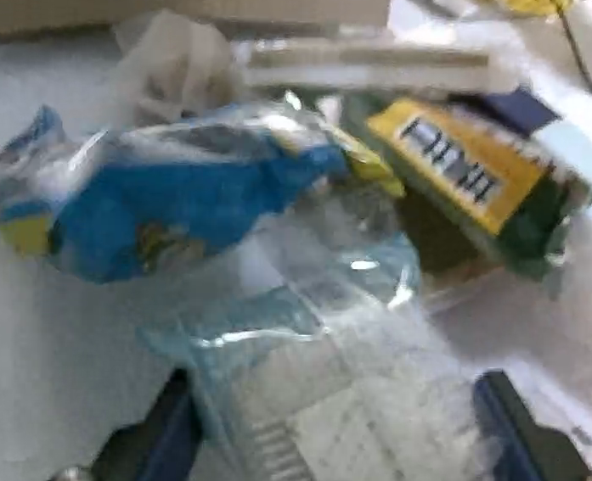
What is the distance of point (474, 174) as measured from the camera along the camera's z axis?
7.18 inches

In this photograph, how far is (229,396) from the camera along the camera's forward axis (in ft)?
0.322

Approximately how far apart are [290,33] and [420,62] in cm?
12.5

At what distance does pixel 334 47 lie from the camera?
0.210m

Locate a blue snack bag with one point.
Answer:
[170, 204]

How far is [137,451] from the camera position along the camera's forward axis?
8.4cm

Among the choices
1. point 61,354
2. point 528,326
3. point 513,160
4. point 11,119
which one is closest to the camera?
point 61,354

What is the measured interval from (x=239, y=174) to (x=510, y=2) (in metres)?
0.346

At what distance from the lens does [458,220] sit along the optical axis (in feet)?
0.583

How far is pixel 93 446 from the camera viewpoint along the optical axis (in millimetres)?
150

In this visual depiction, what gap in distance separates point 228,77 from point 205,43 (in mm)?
23

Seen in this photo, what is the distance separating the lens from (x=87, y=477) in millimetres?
75

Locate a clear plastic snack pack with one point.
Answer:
[340,424]

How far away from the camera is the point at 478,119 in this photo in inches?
7.95

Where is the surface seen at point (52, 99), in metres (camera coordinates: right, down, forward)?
(-0.133, -0.076, 0.253)

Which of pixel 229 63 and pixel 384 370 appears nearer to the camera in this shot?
pixel 384 370

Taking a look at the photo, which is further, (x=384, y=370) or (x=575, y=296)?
(x=575, y=296)

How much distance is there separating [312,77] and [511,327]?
13.5 cm

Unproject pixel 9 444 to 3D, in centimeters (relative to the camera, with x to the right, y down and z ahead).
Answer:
(-9.5, 6.6, 14.3)
